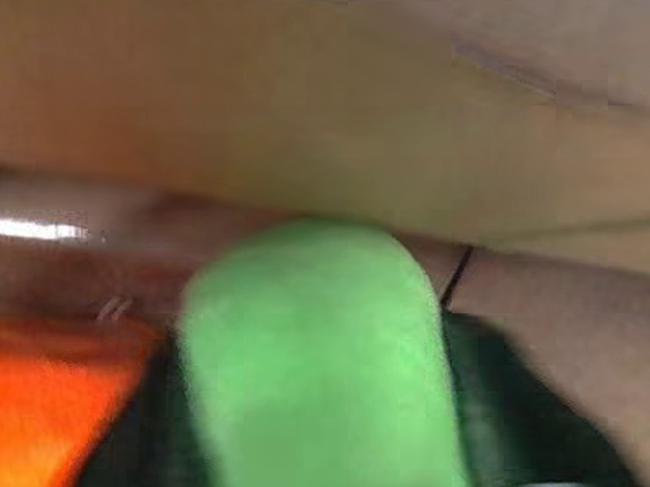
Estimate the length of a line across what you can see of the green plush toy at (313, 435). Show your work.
Physical size ≈ 2.9 cm
Endpoints: (202, 445), (456, 424)
Size in the image = √((456 - 202)² + (445 - 424)²) = 255 px
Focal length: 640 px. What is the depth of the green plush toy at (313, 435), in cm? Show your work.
Distance from the camera = focal length · physical size / size in the image = 640 · 2.9 / 255 = 7.3 cm
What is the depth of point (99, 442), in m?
0.073
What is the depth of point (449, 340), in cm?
8.2
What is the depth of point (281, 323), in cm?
7.7
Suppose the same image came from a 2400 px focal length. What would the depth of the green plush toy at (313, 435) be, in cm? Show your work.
Distance from the camera = focal length · physical size / size in the image = 2400 · 2.9 / 255 = 27.3 cm
